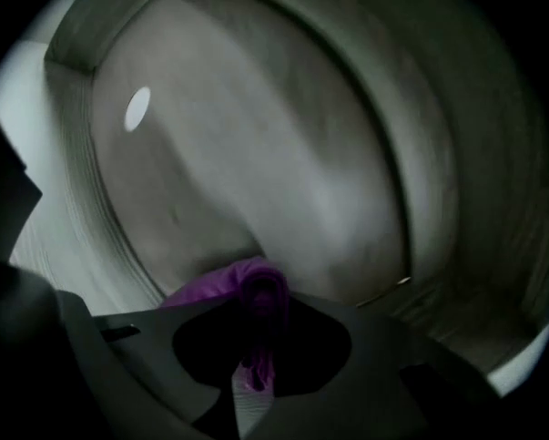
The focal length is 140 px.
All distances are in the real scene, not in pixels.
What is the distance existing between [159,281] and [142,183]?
119 millimetres

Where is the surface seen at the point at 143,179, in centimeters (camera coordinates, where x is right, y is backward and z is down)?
(-12.3, -9.5, -3.8)

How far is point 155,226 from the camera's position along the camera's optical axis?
0.11m

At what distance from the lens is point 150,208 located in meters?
0.10

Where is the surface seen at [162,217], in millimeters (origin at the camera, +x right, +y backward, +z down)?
(-102, -104, -2)

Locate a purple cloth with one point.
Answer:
[222, 281]

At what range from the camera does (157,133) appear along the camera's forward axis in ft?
0.27

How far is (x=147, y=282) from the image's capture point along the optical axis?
0.405 feet

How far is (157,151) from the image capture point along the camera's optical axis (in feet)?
0.28

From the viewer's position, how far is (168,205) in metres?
0.10

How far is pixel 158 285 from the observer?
132mm

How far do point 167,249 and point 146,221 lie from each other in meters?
0.04

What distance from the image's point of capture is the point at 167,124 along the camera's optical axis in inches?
3.07
